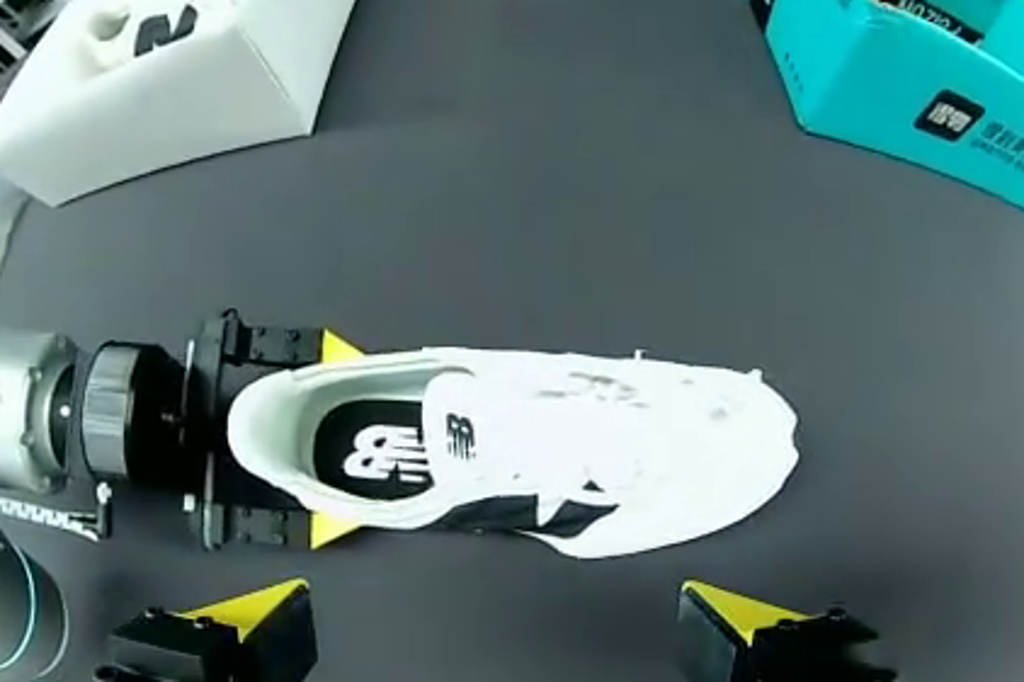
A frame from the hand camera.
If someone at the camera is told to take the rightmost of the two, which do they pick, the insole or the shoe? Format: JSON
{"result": "the shoe"}
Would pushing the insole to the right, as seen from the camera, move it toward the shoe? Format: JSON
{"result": "yes"}
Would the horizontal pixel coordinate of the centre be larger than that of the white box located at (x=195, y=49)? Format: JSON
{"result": "yes"}
